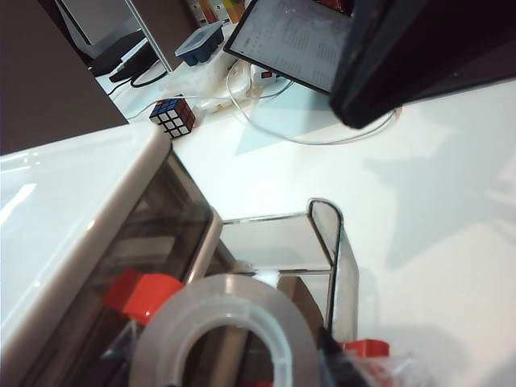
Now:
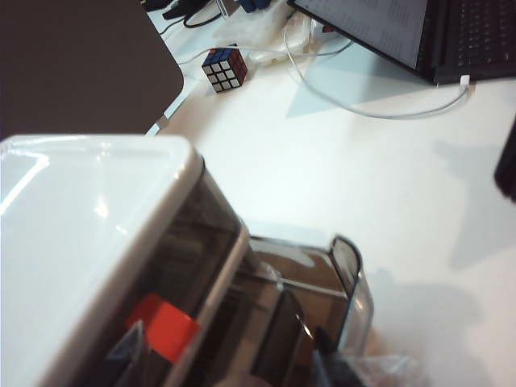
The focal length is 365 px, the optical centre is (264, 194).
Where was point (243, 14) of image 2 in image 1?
[186, 67]
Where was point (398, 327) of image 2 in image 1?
[360, 331]
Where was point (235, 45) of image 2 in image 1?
[181, 95]
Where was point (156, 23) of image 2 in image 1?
[104, 86]
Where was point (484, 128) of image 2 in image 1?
[412, 142]
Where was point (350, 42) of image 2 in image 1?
[288, 84]
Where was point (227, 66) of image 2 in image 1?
[175, 115]
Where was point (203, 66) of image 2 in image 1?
[151, 117]
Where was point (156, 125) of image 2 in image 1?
hidden
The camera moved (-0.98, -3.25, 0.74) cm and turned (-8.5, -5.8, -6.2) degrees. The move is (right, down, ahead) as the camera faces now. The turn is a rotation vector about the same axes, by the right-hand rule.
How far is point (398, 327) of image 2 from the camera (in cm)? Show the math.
In image 1: (360, 331)
Lens distortion: small
With the camera's turn undone = (360, 331) rotated by (8.5, 5.8, 6.2) degrees = (383, 286)
Disparity in y = 286 - 327 = -41 px
Pixels from centre = 286 - 194 = 92 px
Depth = (focal length * move down - pixels from centre * move ahead) / disparity = (365 * (-3.25) - 92 * 0.74) / (-41) = (-1186.25 - 68.08) / (-41) = -1254.33 / (-41) = 30.6 cm
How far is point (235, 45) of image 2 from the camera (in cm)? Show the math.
In image 1: (181, 95)
Lens distortion: small
With the camera's turn undone = (181, 95) rotated by (8.5, 5.8, 6.2) degrees = (230, 29)
Disparity in y = 29 - 45 = -16 px
Pixels from centre = 29 - 194 = -165 px
Depth = (focal length * move down - pixels from centre * move ahead) / disparity = (365 * (-3.25) - (-165) * 0.74) / (-16) = (-1186.25 - (-122.1)) / (-16) = -1064.15 / (-16) = 66.5 cm
